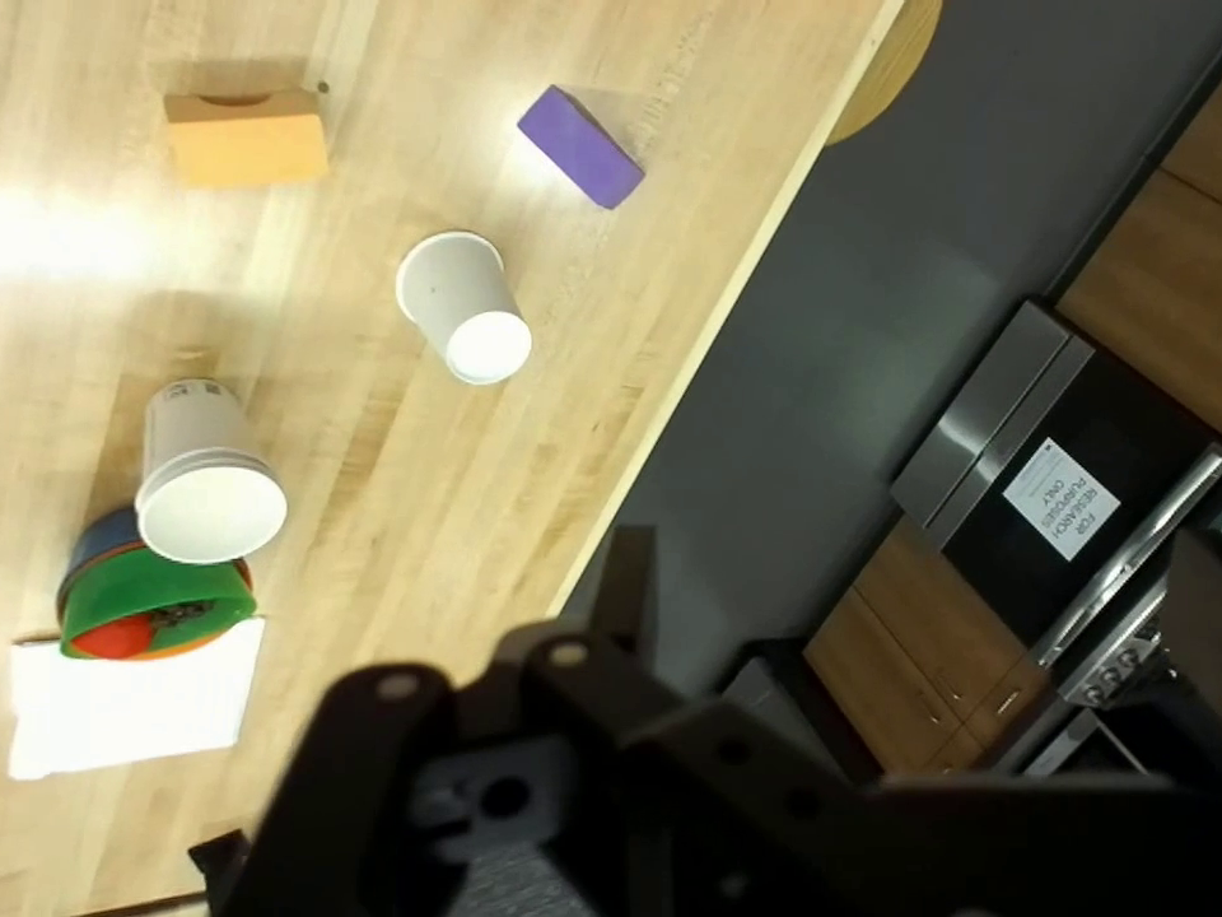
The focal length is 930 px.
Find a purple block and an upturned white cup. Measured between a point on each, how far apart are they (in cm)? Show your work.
Purple block: pixel (578, 148), depth ≈ 63.2 cm
Upturned white cup: pixel (448, 285), depth ≈ 62.0 cm
Difference in the image plane ≈ 12.7 cm
Depth difference = 63.2 − 62.0 = 1.2 cm
Distance = √(difference in the image plane² + depth difference²) = √(12.7² + 1.2²) = 12.8 cm
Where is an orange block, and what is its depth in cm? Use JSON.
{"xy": [246, 139], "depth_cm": 51.4}
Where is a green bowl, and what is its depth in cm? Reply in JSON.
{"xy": [136, 594], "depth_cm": 62.9}
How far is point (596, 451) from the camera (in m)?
0.867
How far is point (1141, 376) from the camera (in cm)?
239.4
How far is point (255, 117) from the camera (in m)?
0.512
